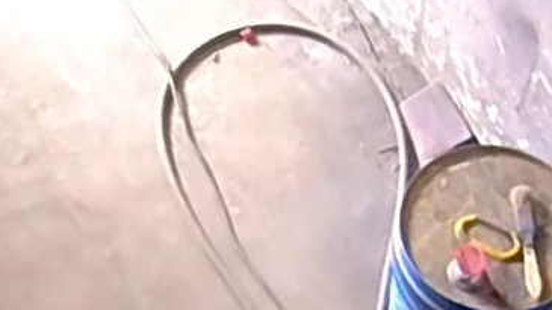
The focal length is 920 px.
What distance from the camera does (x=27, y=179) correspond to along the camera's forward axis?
175.9cm

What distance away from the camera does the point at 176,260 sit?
164.3 centimetres

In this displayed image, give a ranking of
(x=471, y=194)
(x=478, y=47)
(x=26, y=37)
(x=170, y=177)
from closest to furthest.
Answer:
1. (x=471, y=194)
2. (x=478, y=47)
3. (x=170, y=177)
4. (x=26, y=37)

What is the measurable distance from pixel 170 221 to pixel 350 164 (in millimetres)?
350

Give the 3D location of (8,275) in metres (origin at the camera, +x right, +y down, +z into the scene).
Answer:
(-0.458, 0.207, 1.642)

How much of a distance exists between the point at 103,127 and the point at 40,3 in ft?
1.250

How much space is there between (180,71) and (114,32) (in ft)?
0.536

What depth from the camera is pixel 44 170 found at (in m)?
1.769

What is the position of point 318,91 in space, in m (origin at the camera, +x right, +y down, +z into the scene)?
(0.085, -0.127, 1.843)

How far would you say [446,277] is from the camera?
121.3 centimetres

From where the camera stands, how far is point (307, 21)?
1.954m

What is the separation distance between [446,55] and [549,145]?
315mm

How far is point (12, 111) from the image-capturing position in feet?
6.106

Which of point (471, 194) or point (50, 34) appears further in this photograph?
point (50, 34)

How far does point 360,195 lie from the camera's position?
170.5cm

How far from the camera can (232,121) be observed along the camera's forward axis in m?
1.810

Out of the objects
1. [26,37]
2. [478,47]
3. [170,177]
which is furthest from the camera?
[26,37]

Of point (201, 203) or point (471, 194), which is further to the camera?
point (201, 203)

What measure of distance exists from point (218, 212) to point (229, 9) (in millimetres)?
545

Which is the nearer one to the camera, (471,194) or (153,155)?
(471,194)

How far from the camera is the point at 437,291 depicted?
1.215 metres

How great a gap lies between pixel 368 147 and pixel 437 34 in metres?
0.254

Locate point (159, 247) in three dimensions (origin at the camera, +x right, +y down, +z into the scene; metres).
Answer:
(-0.204, 0.162, 1.659)
